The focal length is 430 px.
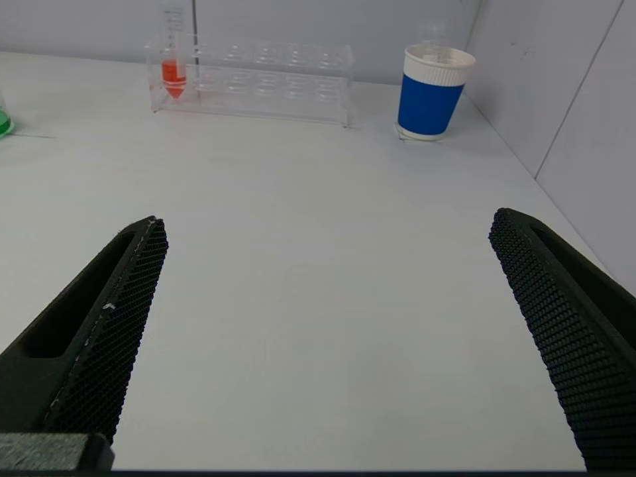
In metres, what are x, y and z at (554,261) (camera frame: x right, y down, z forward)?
(0.054, 0.005, 0.102)

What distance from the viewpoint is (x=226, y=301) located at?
0.935ft

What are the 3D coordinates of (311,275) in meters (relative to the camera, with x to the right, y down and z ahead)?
(-0.005, 0.027, 0.314)

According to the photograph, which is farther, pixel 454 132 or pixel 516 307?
pixel 454 132

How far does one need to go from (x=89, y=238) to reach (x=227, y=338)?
0.477 feet

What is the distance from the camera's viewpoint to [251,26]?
24.80 inches

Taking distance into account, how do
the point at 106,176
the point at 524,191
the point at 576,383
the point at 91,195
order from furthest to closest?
the point at 524,191, the point at 106,176, the point at 91,195, the point at 576,383

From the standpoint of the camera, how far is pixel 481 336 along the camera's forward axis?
287 millimetres

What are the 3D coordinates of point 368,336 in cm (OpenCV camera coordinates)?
(3.2, 6.3, 27.5)

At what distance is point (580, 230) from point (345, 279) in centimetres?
23.4

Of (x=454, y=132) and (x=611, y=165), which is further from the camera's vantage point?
(x=454, y=132)

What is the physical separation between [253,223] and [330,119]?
9.26 inches

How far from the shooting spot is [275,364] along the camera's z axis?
0.25m

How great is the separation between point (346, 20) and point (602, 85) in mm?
369

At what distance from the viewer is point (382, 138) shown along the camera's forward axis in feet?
1.68

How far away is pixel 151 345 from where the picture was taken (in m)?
0.25

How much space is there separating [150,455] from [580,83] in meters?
0.46

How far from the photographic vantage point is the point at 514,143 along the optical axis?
1.703 feet

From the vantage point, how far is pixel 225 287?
29.5cm

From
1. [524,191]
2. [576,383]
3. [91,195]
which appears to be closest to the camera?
[576,383]

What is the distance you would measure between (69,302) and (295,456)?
0.16 meters

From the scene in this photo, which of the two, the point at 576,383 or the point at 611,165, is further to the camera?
the point at 611,165

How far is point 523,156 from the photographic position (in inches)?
19.59
